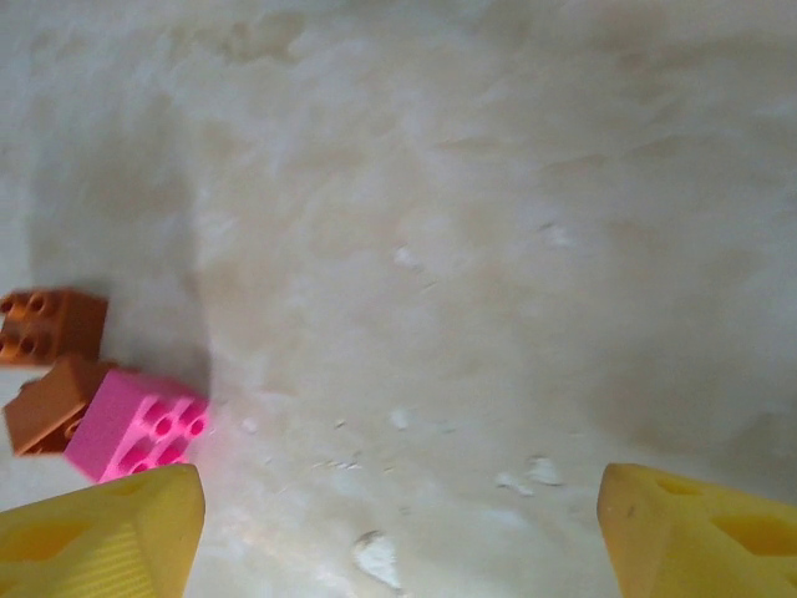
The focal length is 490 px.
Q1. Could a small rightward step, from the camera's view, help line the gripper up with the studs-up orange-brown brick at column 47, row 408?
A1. no

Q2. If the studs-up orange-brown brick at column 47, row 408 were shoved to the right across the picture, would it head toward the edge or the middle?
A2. the middle

